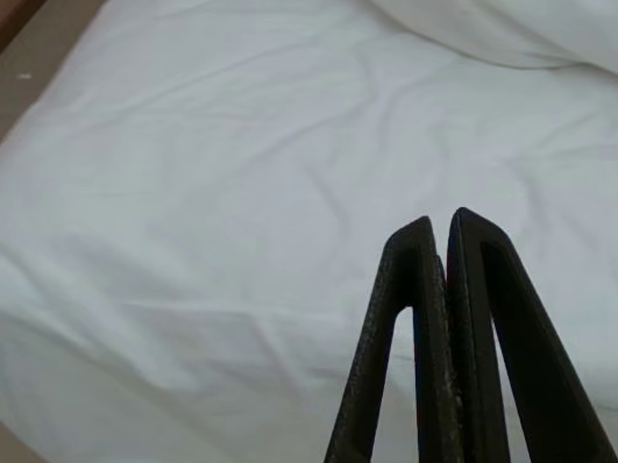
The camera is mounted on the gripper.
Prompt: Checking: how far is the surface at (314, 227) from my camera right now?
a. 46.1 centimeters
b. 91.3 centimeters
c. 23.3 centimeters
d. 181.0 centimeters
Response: a

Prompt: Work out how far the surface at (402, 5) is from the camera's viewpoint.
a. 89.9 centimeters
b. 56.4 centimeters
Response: b

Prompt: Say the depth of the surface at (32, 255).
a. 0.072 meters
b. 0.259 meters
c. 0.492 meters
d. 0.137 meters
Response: c

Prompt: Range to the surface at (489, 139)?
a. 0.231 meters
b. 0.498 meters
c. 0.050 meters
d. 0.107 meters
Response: b

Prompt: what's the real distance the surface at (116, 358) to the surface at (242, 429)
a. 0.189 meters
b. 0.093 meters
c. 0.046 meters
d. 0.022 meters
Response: b

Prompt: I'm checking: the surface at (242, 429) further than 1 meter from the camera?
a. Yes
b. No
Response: b

